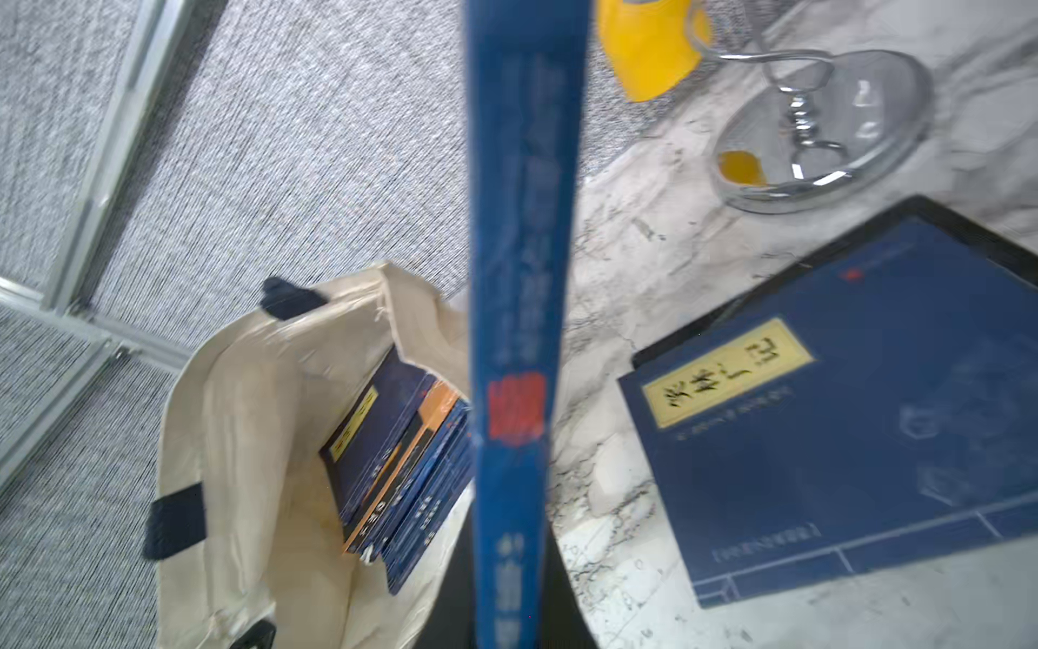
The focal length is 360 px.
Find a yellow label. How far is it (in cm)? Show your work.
Location: (765, 352)
Opposite edges: (715, 349), (737, 395)
Size in the image = sqrt((737 - 715)**2 + (395 - 349)**2) = 51 px
True size ~ 2.9 cm
Distance from the camera = focal length * true size / size in the image = 360 * 2.9 / 51 = 20.5 cm
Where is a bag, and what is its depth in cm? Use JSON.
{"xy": [257, 571], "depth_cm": 30.2}
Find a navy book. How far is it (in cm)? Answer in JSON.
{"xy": [834, 413], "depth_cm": 17.5}
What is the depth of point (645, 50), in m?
0.304
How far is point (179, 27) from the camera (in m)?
0.396
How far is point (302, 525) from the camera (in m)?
0.407
